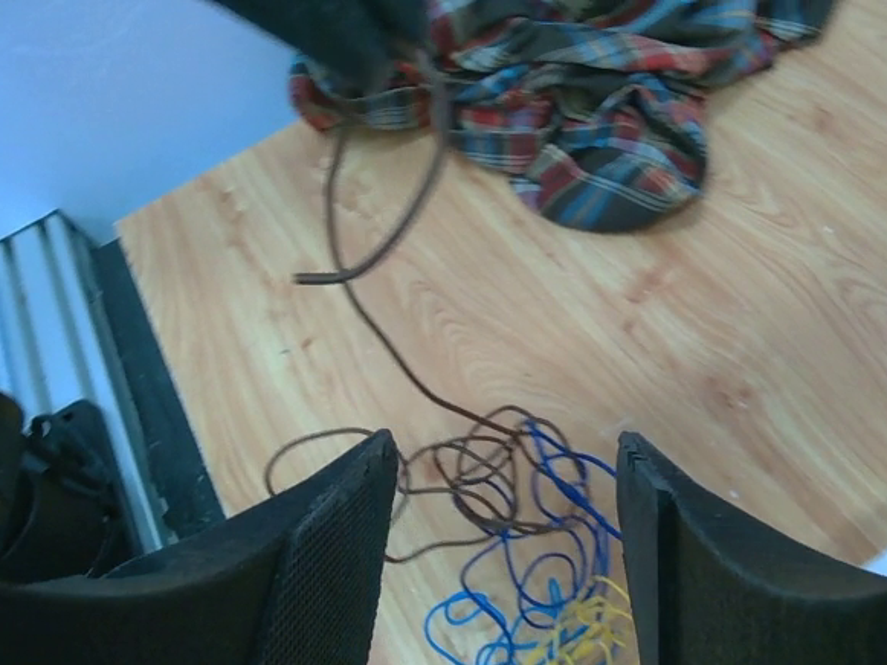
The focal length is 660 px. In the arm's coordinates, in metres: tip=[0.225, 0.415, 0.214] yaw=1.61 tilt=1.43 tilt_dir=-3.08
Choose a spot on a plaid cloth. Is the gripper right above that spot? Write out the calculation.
Plaid cloth: pixel (580, 92)
Going straight down, the gripper lands at: (585, 618)
Offset right in the picture ≈ 0.015 m
Offset up in the picture ≈ 0.321 m
Picture right, in the arm's axes = (cos(yaw), sin(yaw)) = (cos(1.61), sin(1.61)) = (-0.039, 0.999)
Picture up, in the arm's axes = (-sin(yaw), cos(yaw)) = (-0.999, -0.039)
Move = offset right · picture right + offset up · picture up = 0.015 · (-0.039, 0.999) + 0.321 · (-0.999, -0.039) = (-0.321, 0.002) m
New position = tip + move = (0.225, 0.415) + (-0.321, 0.002) = (-0.096, 0.417) m
Length of the move = √((-0.321)² + 0.002²) = 0.321 m
Lined up (within 0.02 m)? 0.321 ≥ 0.02, so no
